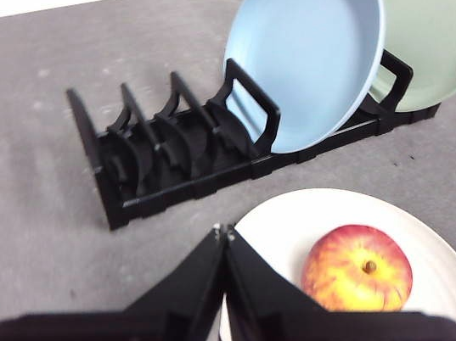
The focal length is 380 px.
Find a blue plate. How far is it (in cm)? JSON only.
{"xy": [306, 36], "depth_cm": 39.4}
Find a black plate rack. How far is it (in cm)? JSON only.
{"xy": [154, 164], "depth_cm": 33.6}
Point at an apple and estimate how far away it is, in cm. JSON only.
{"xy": [356, 270], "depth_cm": 25.6}
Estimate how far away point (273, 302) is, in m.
0.081
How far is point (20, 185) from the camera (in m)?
0.382
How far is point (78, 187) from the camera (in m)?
0.383
